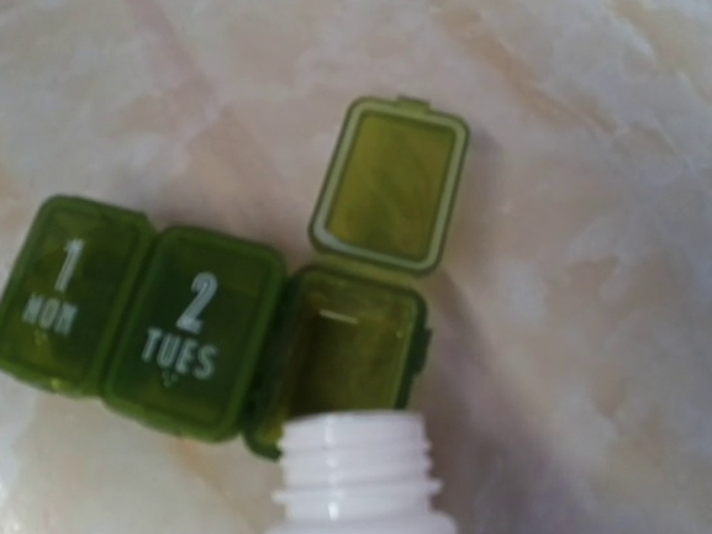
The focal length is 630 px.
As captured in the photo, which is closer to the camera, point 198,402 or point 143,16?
point 198,402

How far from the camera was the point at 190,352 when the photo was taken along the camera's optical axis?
0.118 metres

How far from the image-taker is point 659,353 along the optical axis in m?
0.143

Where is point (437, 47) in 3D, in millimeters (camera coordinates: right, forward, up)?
(23, 174, 63)

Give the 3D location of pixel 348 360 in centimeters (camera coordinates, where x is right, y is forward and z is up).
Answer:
(-0.1, 12.7, -1.9)

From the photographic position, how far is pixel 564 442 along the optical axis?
0.446ft

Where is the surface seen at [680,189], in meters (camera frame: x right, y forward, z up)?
(0.088, 0.158, 0.021)

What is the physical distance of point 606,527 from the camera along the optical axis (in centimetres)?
12.9

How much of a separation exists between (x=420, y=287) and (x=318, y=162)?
1.66 inches

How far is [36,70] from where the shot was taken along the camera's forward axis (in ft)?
0.566

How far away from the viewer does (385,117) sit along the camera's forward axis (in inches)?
5.64

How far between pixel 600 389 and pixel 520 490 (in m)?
0.030

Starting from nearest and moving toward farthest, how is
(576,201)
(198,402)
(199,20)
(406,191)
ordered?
(198,402), (406,191), (576,201), (199,20)

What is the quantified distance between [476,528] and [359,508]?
57 mm

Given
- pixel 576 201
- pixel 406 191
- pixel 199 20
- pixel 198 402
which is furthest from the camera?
pixel 199 20

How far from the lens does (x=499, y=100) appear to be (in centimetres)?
16.8

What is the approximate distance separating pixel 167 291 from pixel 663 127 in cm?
13.9

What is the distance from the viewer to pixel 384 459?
0.087 m

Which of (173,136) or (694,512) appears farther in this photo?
(173,136)

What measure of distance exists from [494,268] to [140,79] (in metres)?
0.111

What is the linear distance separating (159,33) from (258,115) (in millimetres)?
45

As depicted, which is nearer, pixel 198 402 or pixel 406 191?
pixel 198 402

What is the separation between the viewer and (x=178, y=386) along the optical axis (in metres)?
0.116
